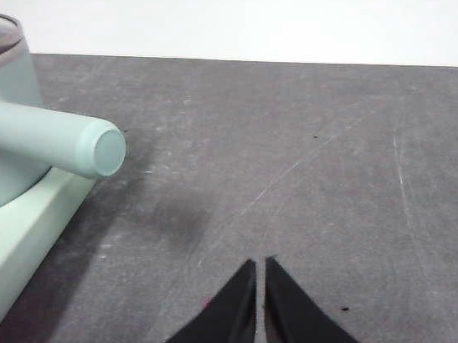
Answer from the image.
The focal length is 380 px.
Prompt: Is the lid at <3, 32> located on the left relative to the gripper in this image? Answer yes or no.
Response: Yes.

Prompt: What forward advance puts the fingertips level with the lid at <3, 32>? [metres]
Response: About 0.147 metres.

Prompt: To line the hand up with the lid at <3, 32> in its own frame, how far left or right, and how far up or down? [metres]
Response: 0.158 metres to the left, 0.074 metres up.

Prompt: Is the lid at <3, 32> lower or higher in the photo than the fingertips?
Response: Higher.

